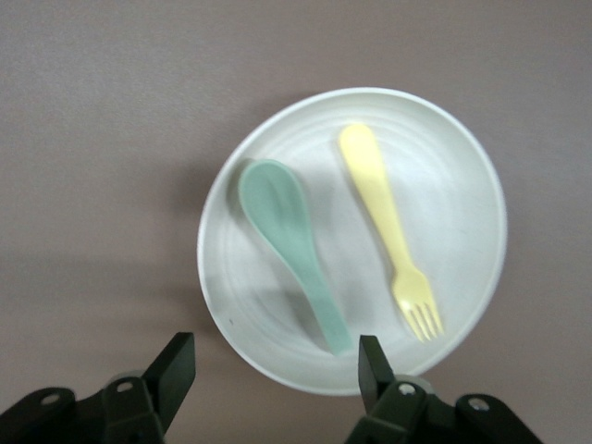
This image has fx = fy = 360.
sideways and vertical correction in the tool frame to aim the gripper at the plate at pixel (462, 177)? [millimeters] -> right by 124, up by 88
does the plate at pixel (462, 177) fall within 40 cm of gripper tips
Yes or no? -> Yes
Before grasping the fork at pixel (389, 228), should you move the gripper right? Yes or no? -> Yes
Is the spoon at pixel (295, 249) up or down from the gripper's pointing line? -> up
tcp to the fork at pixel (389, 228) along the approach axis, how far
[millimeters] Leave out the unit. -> 86
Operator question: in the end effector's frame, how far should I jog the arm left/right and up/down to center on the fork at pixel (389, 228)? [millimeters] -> right by 72, up by 54
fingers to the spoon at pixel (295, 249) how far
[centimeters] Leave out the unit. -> 8.6
